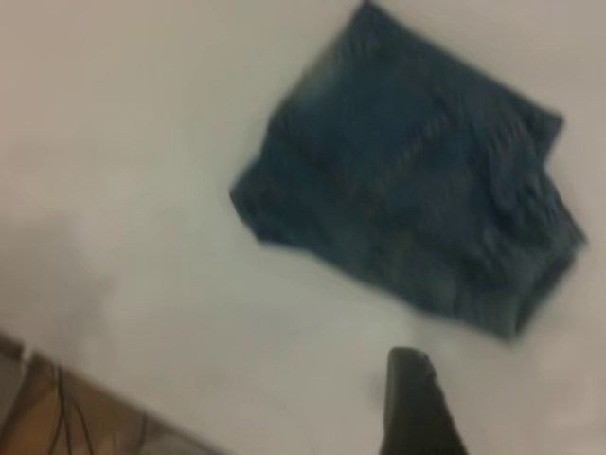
Relative to the camera, the pants seen at (x=417, y=180) sit at a depth of 0.49 meters.
Point (x=25, y=354) lies at roughly 0.56 meters from the camera.
The range from the camera to point (x=387, y=45) is 0.52 meters.
Point (x=305, y=185) is at a depth of 0.52 meters.
The range from the camera to point (x=319, y=27) is 0.54 meters.
The distance from the camera to point (x=112, y=145) is 0.56 meters.
By my estimate, point (x=319, y=45) is 0.54 meters from the camera.
